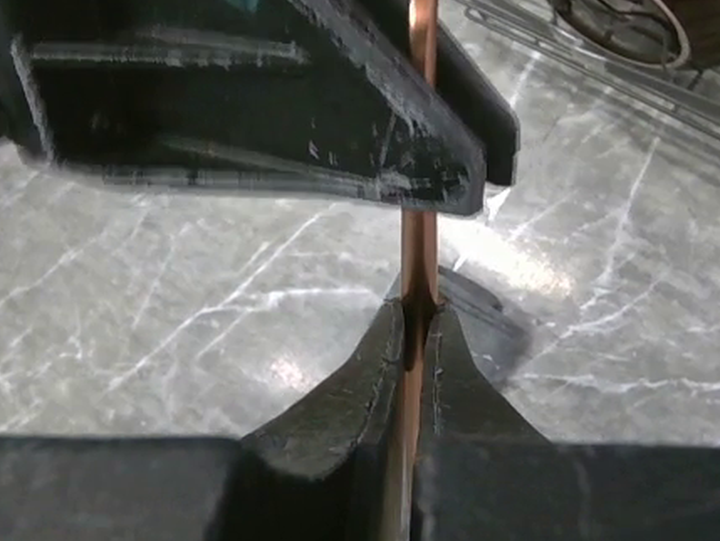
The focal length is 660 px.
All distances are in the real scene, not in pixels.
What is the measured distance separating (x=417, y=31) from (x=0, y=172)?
2.270 ft

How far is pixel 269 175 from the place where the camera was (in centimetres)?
12.3

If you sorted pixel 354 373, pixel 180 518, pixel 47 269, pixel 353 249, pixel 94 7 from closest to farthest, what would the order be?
pixel 180 518 → pixel 354 373 → pixel 94 7 → pixel 353 249 → pixel 47 269

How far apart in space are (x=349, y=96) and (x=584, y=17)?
34.5cm

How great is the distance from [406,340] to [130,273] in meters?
0.514

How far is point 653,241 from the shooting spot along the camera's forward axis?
412mm

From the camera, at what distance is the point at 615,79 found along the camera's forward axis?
443 millimetres

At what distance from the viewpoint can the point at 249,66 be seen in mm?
117

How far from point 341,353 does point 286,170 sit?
37.9 centimetres

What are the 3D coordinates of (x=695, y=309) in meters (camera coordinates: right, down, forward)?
(0.211, 0.025, 0.393)

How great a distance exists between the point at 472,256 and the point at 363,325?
0.095m

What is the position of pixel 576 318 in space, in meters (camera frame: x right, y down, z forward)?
(0.143, 0.032, 0.425)

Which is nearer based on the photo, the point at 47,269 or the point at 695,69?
the point at 695,69

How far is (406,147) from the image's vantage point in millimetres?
111

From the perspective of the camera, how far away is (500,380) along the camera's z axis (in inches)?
17.29

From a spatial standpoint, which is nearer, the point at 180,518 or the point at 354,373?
the point at 180,518

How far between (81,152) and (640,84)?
1.328ft

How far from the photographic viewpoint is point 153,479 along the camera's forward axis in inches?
1.37

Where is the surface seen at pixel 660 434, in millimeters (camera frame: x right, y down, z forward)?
(184, 101, 390)

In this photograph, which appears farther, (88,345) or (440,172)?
(88,345)

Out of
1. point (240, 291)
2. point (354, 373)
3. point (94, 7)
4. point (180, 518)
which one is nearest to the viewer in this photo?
point (180, 518)

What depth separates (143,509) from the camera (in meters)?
0.034

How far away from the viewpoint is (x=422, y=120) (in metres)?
0.107
